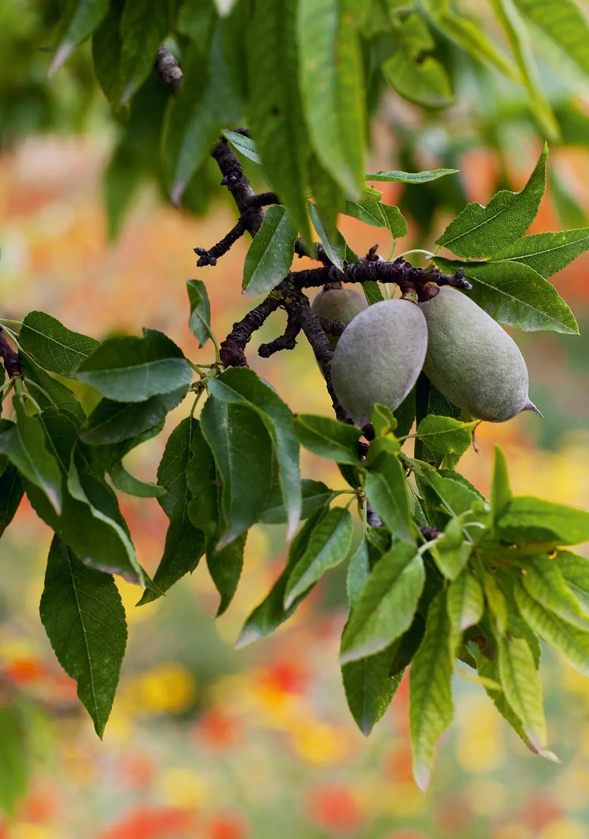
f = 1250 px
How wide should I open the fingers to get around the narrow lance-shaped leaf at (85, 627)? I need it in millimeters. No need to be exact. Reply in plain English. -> Best guess: 20 mm.
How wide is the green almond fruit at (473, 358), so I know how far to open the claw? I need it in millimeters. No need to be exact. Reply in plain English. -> Probably around 24 mm.
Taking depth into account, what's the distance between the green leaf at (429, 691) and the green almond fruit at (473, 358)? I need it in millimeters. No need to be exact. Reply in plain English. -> About 92 mm, straight-line.
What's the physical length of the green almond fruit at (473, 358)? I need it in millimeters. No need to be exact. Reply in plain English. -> Estimated 38 mm.
